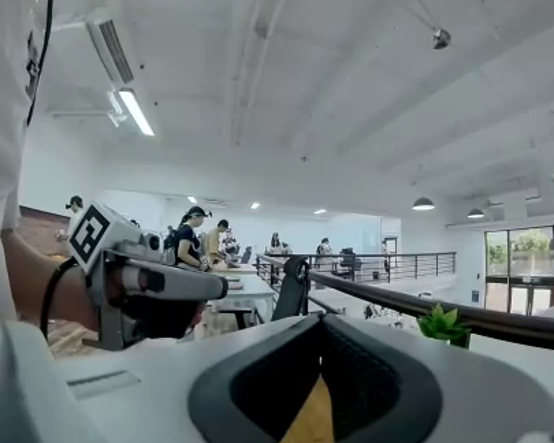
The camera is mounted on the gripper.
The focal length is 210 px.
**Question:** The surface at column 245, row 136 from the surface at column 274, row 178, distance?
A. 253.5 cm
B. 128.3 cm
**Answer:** B

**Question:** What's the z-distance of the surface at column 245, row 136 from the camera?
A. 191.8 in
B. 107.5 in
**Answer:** A

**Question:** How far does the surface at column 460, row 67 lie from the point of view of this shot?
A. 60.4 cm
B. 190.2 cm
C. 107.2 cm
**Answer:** B

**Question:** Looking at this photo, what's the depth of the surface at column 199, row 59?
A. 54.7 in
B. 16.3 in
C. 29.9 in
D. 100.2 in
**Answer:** D

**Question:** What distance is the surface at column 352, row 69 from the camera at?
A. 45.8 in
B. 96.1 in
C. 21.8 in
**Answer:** B

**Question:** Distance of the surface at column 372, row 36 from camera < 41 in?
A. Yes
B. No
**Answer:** B

